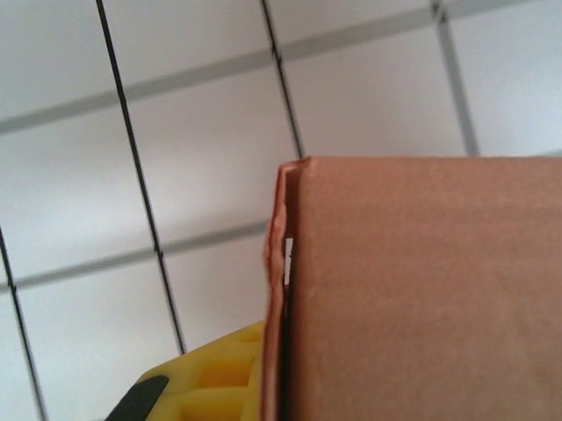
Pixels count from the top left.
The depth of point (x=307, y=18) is 20.9 cm.
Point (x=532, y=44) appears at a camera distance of 20.3 cm.
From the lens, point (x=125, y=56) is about 21.5 cm away.
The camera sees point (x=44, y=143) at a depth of 21.9 cm.
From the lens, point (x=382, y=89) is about 20.8 cm away.
